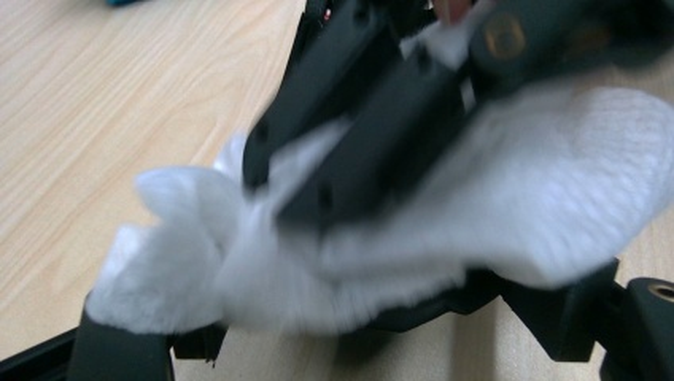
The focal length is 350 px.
1. Compute the norm of the vector from point (542,330) to point (307,123). Use m.
0.065
2. I'm trying to figure out if point (94,221) or point (542,330) is closer to the camera. Which?
point (542,330)
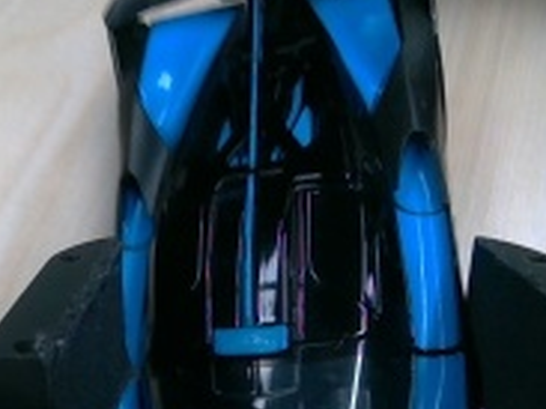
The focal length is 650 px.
3. Compute the norm of the vector from point (79,79) to point (359,228). Use m.
0.104
4. I'm trying to figure out if point (222,156) or point (111,91) is closer to the camera. Which?
point (222,156)
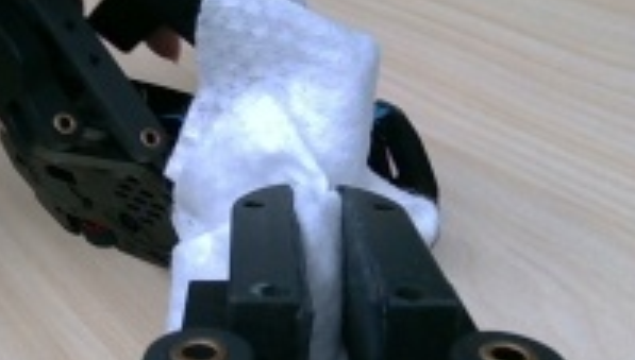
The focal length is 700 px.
5. Compute the norm of the vector from point (221,119) to point (384,215). Use m.
0.043
6. I'm trying to figure out if point (317,323) or point (221,119) is closer to the camera. Which?
point (317,323)
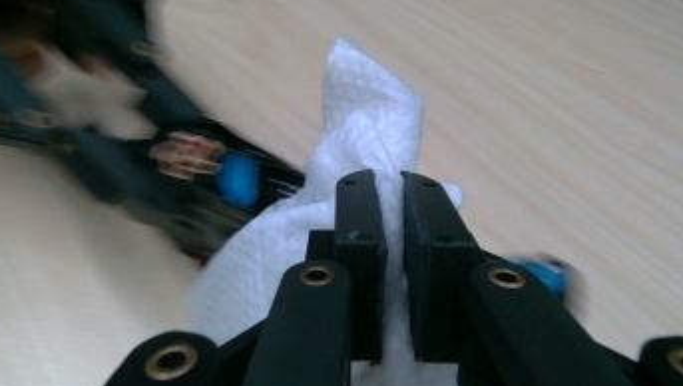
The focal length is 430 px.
7. Compute the norm of the vector from point (138,335) to point (178,120). Use m.
0.081
8. I'm trying to figure out if point (449,102) or point (138,335) is closer to the camera. Which?
point (138,335)
